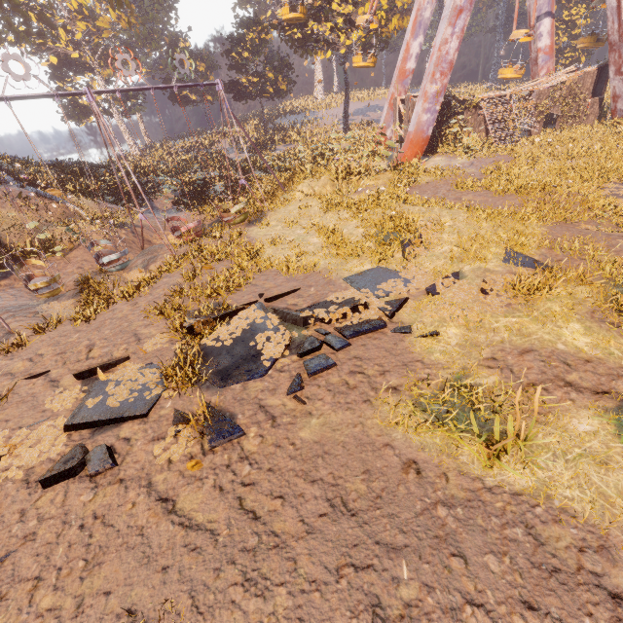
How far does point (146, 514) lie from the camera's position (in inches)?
181

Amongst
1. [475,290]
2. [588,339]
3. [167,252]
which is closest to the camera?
[588,339]

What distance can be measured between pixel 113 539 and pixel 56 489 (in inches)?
63.7

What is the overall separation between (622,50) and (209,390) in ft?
99.3

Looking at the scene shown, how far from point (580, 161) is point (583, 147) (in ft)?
9.52

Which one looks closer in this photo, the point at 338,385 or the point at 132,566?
the point at 132,566

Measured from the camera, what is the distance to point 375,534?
12.8ft

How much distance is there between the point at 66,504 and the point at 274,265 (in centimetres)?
838

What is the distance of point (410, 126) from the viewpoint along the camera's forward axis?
69.3 feet

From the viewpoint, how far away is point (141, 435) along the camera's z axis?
5809 mm

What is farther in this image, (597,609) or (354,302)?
(354,302)

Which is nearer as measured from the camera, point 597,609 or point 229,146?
point 597,609

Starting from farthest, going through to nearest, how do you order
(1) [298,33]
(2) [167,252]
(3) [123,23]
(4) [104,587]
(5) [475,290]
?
(3) [123,23] > (1) [298,33] > (2) [167,252] > (5) [475,290] > (4) [104,587]

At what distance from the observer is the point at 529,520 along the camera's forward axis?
12.3ft

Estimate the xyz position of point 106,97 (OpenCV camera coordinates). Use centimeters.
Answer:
(-2570, -2679, 3906)

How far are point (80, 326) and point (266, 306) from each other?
583 centimetres

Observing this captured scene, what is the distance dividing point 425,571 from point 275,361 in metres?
4.44

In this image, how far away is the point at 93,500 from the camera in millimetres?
4879

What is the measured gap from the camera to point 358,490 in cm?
448

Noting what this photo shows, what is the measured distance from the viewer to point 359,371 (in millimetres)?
6395

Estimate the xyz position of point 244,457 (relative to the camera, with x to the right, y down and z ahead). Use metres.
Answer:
(-1.10, 2.41, 5.15)

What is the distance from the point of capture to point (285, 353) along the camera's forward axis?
7.13m

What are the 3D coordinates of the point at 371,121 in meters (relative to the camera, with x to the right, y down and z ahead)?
(7.59, -24.13, 39.50)
